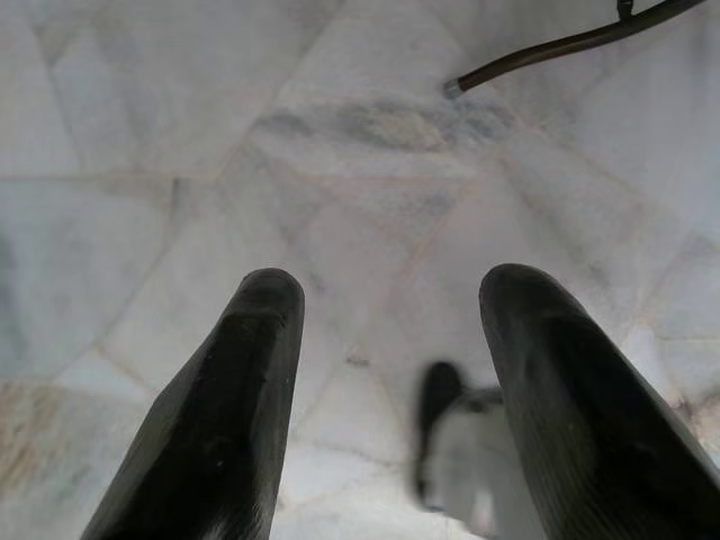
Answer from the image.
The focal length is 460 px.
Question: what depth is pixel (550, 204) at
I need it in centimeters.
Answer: 62.8cm

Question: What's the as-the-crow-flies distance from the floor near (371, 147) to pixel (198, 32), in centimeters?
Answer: 33.3cm

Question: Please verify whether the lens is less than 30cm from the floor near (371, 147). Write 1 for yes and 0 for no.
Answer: 0

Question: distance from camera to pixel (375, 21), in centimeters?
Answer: 66.7cm

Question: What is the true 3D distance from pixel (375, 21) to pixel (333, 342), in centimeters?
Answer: 47.1cm

